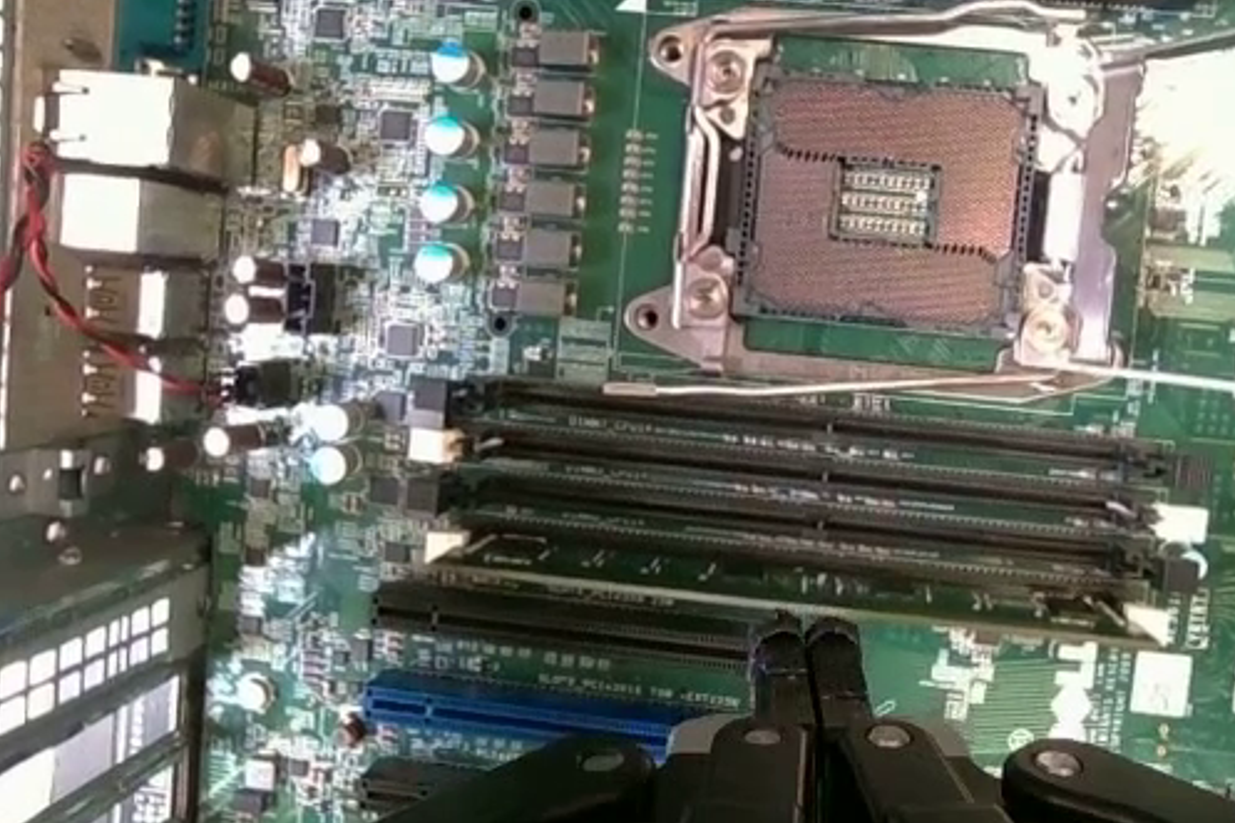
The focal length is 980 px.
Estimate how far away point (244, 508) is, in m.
0.220
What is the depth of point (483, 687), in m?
0.214
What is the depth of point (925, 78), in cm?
20.1
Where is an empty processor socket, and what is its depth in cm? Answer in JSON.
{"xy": [898, 200], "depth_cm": 20.2}
